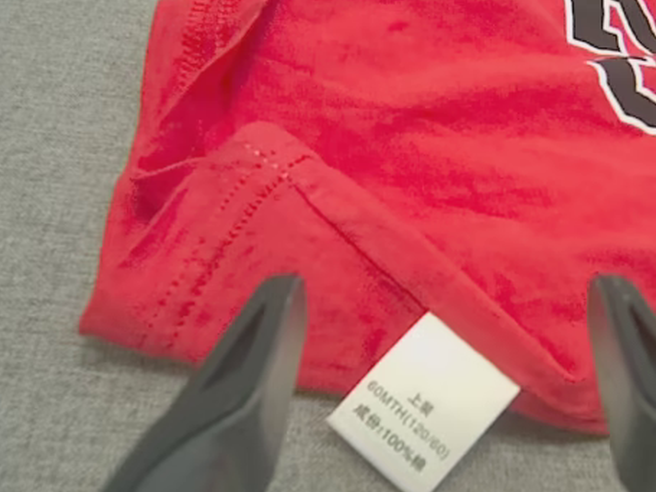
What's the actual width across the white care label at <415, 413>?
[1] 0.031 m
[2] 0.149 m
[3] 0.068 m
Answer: [1]
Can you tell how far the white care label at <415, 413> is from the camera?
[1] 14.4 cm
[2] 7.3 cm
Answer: [1]
